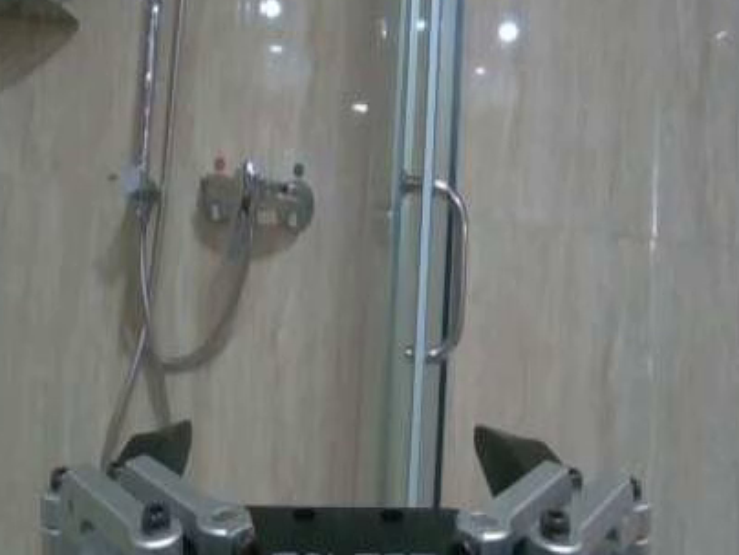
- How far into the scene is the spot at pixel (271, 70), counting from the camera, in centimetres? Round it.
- roughly 108 centimetres
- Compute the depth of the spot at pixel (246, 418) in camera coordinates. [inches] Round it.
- roughly 41 inches
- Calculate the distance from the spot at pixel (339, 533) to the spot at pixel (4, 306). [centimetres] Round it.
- roughly 108 centimetres
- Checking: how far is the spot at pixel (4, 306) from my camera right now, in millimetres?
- roughly 1002 millimetres
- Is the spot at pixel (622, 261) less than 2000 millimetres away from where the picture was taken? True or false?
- true
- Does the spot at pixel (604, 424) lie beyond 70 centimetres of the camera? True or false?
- true
